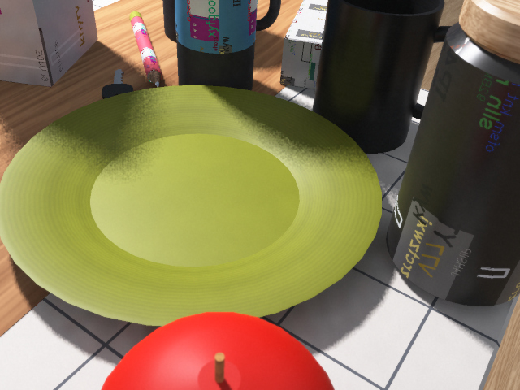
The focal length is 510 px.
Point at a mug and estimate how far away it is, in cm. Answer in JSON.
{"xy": [375, 67], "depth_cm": 31.5}
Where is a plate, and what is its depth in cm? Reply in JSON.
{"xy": [188, 205], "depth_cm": 29.6}
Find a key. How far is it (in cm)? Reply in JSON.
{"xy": [116, 86], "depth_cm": 40.0}
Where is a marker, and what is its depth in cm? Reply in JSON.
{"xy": [145, 49], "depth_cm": 43.5}
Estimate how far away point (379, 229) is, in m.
0.296
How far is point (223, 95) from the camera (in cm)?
37.5
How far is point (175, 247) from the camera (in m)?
0.269
